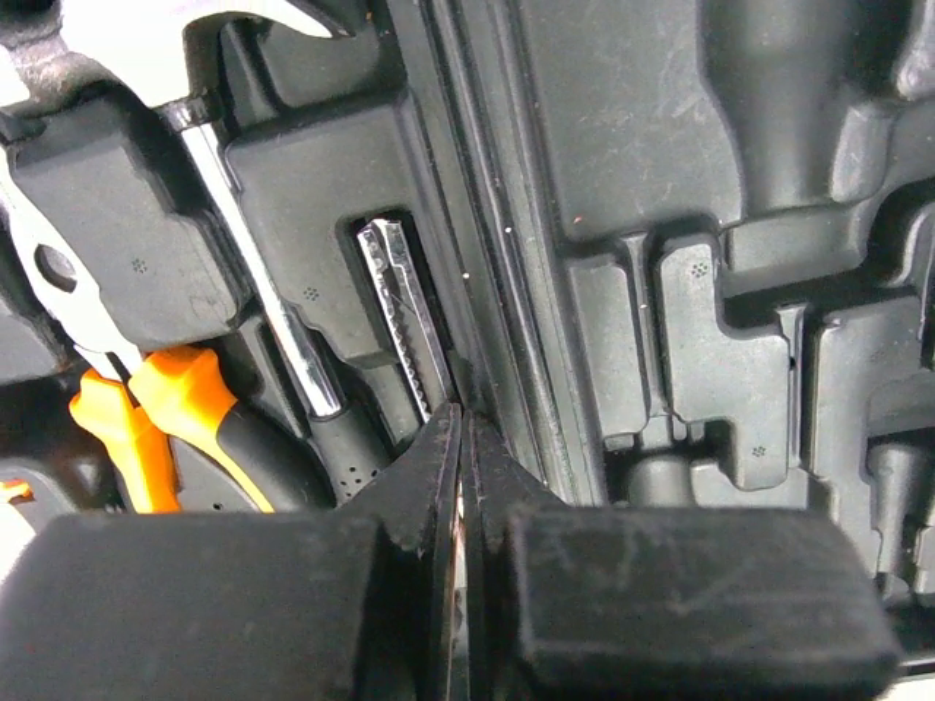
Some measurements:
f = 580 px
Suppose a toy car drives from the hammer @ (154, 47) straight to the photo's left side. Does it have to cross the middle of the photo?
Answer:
no
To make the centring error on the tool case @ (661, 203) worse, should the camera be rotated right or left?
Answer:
left
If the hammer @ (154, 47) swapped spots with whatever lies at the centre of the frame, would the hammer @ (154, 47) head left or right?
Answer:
right
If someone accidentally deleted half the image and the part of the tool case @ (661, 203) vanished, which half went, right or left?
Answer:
right
